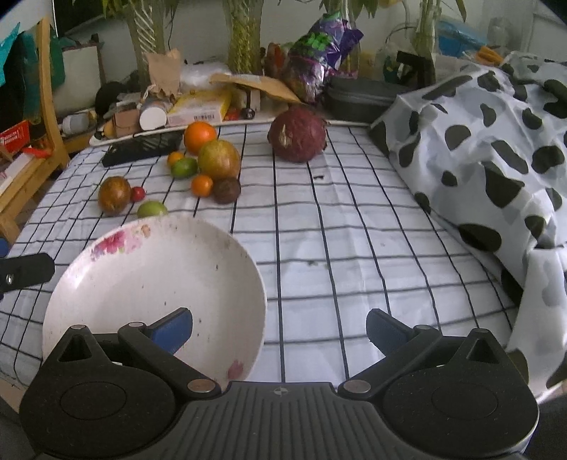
Input: From the camera, how far is the point at 135,124 (millimeters)?
Output: 420
Input: Estimate depth: the small red fruit at 138,193. Use millimeters.
Output: 304
Input: Checking: how far is the point at 391,288 from my camera right now (millimeters)?
Output: 225
Input: Camera distance of the point at 397,311 (millimeters)?
Output: 209
Input: Estimate the real-world distance between the point at 295,273 and the small red fruit at 138,193. Use millimeters.
Output: 227
Input: How far is the point at 292,90 from where the picture was taken (millimeters)?
Output: 462
